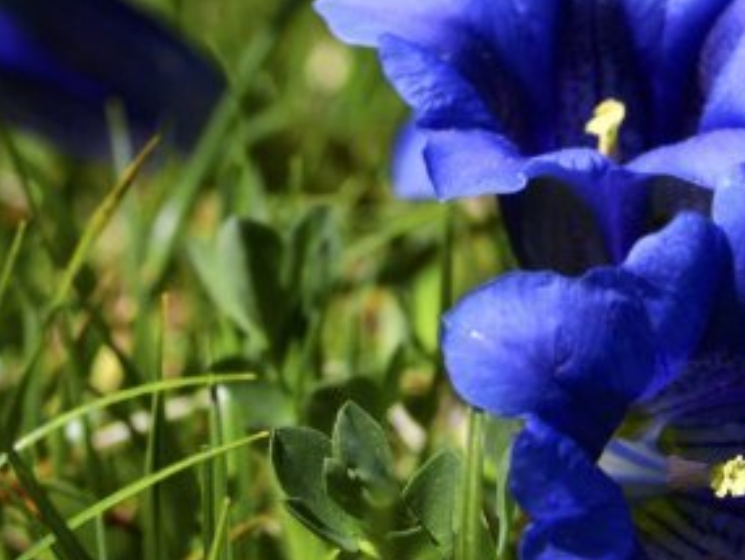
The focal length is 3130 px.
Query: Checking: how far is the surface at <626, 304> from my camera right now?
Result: 0.262 m
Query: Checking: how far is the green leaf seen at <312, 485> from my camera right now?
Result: 0.268 m
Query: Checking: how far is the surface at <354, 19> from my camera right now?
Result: 0.295 m
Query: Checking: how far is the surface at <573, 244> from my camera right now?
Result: 0.298 m
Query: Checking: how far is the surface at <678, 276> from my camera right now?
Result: 0.264 m
